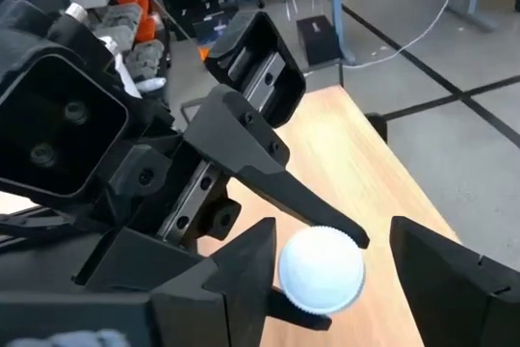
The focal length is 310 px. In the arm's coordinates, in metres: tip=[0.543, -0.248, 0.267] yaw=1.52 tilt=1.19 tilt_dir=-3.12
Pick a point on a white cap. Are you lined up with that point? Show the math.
White cap: pixel (321, 270)
Spot straight below the gripper: (332, 228)
Offset right in the picture ≈ -0.005 m
Offset up in the picture ≈ -0.017 m
Picture right, in the arm's axes = (cos(yaw), sin(yaw)) = (cos(1.52), sin(1.52)) = (0.051, 0.999)
Picture up, in the arm's axes = (-sin(yaw), cos(yaw)) = (-0.999, 0.051)
Move = offset right · picture right + offset up · picture up = -0.005 · (0.051, 0.999) + (-0.017) · (-0.999, 0.051) = (0.017, -0.006) m
New position = tip + move = (0.543, -0.248) + (0.017, -0.006) = (0.560, -0.254) m
Distance to move = √(0.017² + (-0.006)²) = 0.018 m
Lined up (within 0.02 m)? 0.018 < 0.02, so yes
